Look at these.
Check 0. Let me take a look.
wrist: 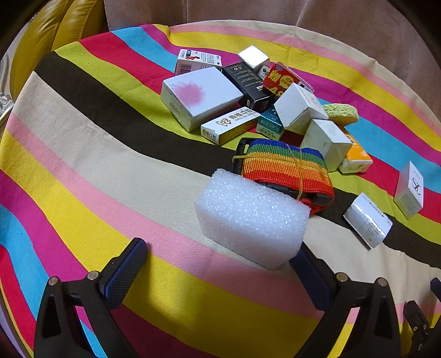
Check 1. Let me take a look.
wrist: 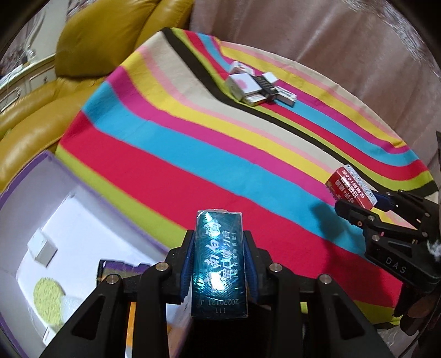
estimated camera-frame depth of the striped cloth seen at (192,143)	23 cm.
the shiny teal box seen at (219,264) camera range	9 cm.
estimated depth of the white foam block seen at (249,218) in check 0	8 cm.
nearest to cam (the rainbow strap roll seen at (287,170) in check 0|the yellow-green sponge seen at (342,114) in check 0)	The rainbow strap roll.
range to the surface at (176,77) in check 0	17 cm.
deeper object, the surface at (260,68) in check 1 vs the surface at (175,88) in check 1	The surface at (260,68) in check 1.
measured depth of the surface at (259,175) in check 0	11 cm.
